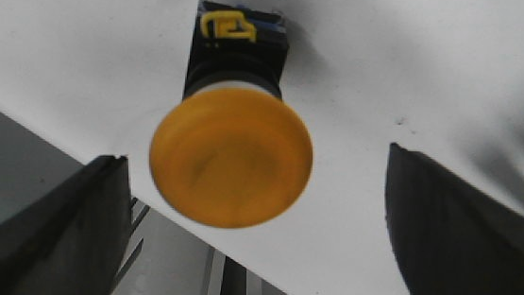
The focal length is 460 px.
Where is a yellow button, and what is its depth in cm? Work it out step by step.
Position in the image: (230, 151)
Opposite edges: (150, 157), (312, 157)
Apparent size = 312 - 150 = 162 px
Real size ~ 3.8 cm
Distance from the camera = focal length * real size / apparent size = 460 * 3.8 / 162 = 10.8 cm
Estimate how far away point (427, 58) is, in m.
0.183
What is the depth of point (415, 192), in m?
0.101
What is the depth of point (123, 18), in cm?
16.9
